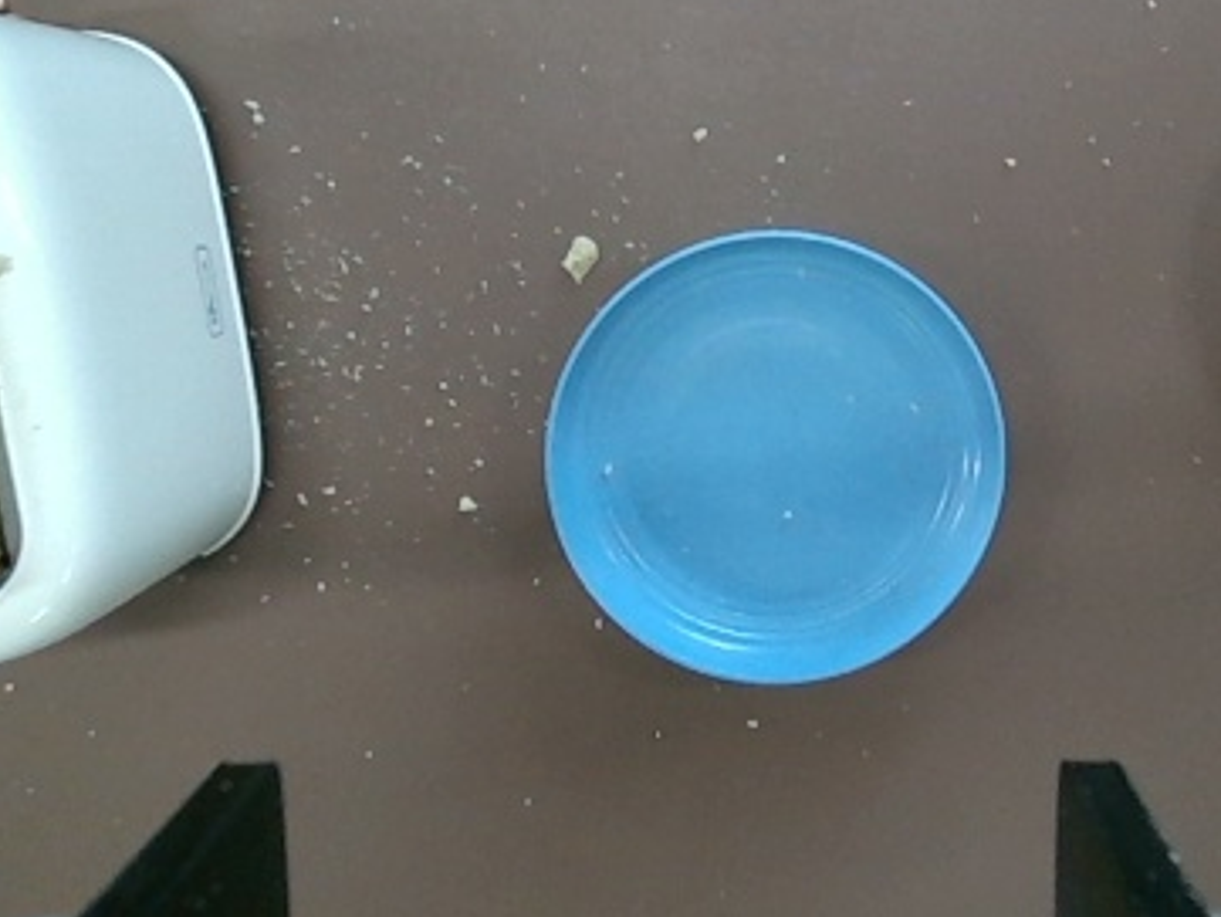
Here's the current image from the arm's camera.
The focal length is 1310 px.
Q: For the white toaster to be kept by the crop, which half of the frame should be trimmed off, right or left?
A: Right
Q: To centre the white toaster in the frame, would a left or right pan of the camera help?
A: Left
